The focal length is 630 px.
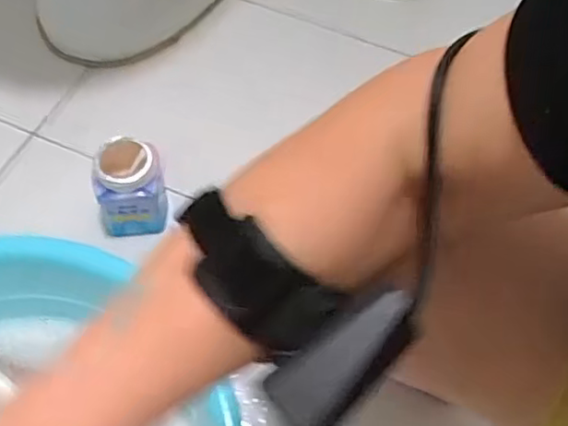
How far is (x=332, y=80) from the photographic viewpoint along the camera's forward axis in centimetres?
116.9

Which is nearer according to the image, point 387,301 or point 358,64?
point 387,301

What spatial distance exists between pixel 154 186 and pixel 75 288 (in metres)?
0.17

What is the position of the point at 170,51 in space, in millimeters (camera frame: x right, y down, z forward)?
(-191, -272, 1060)

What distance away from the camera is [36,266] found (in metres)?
0.63

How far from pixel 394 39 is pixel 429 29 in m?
0.07

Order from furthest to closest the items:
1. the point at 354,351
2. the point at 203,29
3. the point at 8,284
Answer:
the point at 203,29 → the point at 8,284 → the point at 354,351

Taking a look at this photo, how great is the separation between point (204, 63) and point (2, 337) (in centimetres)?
60.3

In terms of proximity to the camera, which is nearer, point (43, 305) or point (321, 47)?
point (43, 305)

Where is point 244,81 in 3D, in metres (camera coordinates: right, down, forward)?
(-0.071, -0.239, 1.148)

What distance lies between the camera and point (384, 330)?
0.25m

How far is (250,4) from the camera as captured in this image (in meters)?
1.04

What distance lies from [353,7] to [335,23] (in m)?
0.04

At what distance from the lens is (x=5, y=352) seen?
673 mm

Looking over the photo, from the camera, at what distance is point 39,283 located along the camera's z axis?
641 mm

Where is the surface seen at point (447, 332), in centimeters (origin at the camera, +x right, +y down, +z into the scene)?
(10.4, 7.6, 39.9)

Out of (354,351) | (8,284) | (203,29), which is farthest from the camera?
(203,29)

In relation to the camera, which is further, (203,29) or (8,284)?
(203,29)

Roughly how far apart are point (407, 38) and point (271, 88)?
0.26 m

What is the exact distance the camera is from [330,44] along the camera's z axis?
109.3 cm

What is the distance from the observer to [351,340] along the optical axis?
251 mm

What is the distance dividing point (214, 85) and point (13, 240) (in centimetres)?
59.6

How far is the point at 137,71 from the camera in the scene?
3.484 ft
